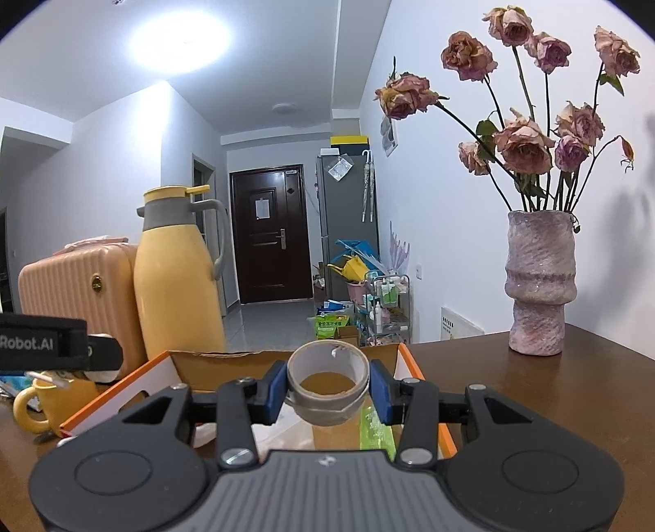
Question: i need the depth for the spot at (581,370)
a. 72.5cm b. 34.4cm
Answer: b

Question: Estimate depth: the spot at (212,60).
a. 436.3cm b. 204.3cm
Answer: b

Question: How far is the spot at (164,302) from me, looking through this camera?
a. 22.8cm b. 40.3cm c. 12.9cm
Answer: b

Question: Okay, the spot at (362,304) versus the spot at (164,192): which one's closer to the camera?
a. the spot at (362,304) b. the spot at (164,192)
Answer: b

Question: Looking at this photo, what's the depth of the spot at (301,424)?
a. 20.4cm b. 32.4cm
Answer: a

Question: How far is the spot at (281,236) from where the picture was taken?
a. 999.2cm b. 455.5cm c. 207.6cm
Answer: b

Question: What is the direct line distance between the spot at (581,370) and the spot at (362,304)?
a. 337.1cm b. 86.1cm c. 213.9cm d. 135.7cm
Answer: c

